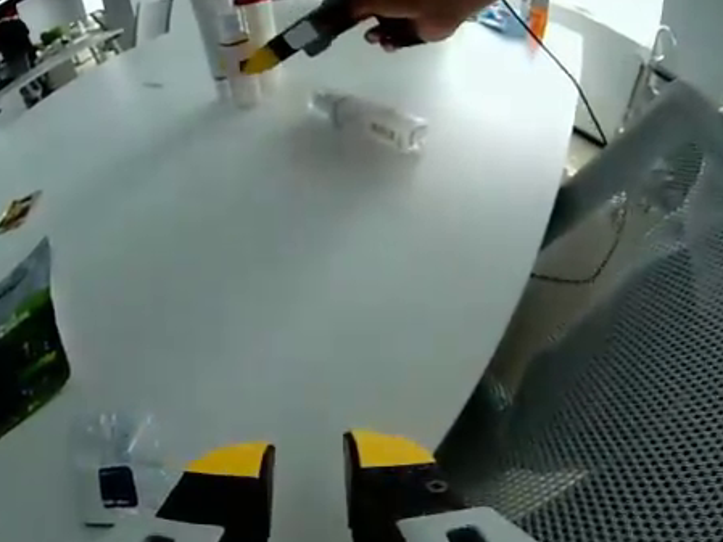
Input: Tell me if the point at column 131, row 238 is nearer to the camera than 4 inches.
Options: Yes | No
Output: No
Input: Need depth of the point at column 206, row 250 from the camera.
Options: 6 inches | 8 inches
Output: 8 inches
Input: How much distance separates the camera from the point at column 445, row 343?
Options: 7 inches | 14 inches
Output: 7 inches
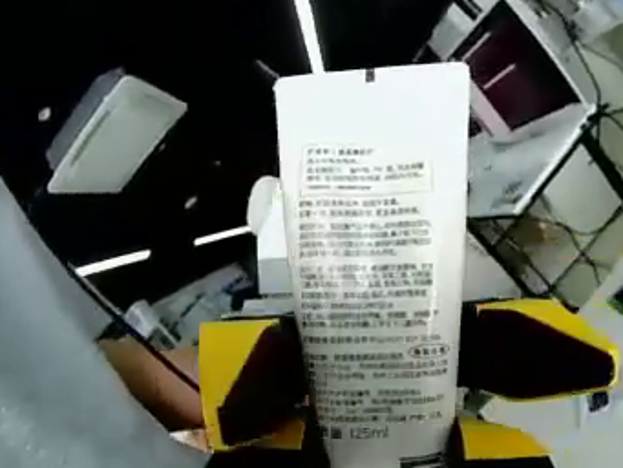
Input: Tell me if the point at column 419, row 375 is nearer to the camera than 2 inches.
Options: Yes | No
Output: No
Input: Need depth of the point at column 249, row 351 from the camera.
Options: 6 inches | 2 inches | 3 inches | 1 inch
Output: 3 inches
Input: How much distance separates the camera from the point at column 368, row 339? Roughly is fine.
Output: 3 inches
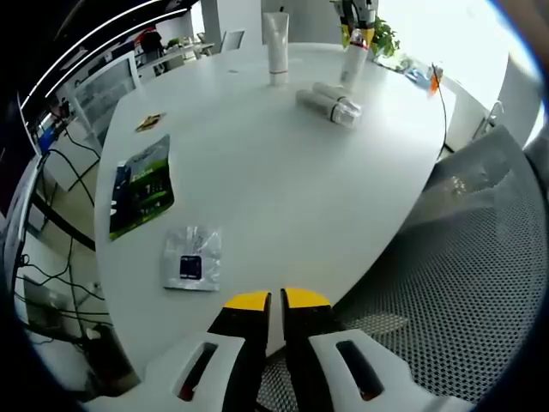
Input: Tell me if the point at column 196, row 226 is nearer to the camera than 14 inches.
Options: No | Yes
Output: Yes
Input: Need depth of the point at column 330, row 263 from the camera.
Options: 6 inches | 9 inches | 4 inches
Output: 6 inches
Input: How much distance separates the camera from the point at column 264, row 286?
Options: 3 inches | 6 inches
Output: 6 inches
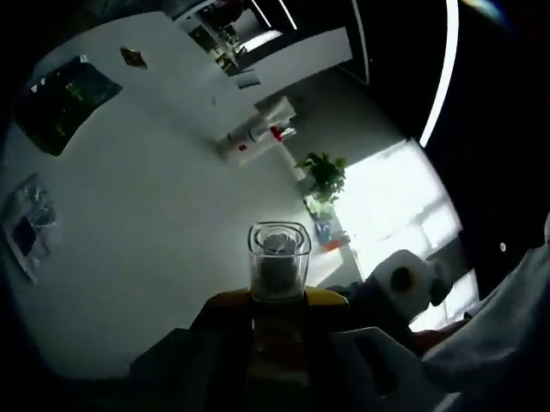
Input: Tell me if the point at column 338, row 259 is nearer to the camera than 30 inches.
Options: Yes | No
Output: No
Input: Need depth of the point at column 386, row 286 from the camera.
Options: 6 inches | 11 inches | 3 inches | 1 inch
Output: 6 inches
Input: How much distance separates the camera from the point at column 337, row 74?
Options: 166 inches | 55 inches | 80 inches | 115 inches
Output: 115 inches
